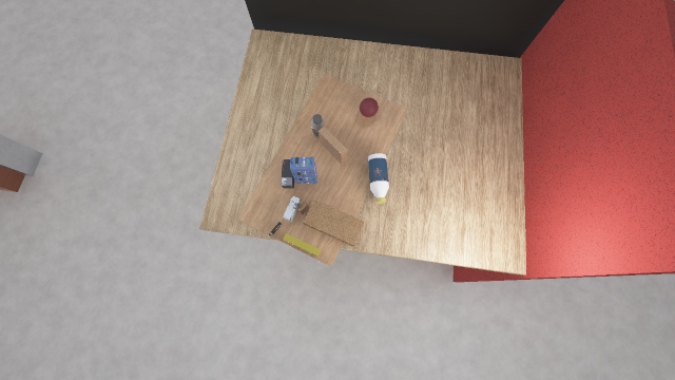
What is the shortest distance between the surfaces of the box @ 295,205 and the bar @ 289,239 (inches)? About 1.7in
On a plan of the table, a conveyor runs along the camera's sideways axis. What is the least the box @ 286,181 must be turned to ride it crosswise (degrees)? About 1 degree
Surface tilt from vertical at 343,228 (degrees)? About 90 degrees
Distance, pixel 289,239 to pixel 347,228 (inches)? About 7.2in
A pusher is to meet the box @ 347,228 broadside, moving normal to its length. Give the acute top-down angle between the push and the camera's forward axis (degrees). About 24 degrees
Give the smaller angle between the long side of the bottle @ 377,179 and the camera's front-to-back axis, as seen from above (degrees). About 0 degrees
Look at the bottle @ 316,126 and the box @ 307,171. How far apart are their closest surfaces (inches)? About 5.1in
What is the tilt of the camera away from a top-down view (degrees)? About 17 degrees
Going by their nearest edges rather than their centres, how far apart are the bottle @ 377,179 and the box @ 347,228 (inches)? About 2.8in
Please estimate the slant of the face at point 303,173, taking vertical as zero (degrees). About 1 degree
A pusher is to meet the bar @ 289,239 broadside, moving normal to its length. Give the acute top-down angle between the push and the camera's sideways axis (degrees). About 63 degrees
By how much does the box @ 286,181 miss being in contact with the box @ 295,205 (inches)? About 1.4in
